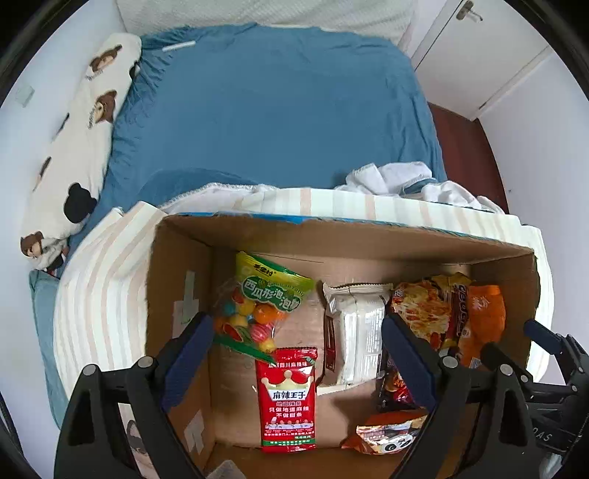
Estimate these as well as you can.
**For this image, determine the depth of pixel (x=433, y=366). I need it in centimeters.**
6.3 centimeters

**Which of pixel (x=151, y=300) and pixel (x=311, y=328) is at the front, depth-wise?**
pixel (x=151, y=300)

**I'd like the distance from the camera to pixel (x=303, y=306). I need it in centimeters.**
21.6 centimeters

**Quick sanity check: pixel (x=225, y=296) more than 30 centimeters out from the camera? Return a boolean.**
false

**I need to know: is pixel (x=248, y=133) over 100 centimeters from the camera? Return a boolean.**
false

